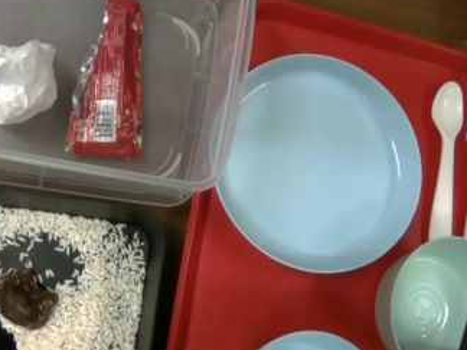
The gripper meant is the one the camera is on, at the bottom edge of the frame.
### Give me the fingertip distance to the red sachet wrapper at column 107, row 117. Round it.
Approx. 29cm.

### Give me the fingertip distance to the pale blue plate at column 320, row 183. Round it.
Approx. 31cm.

### Give me the fingertip distance to the white tissue. Round it.
Approx. 28cm.

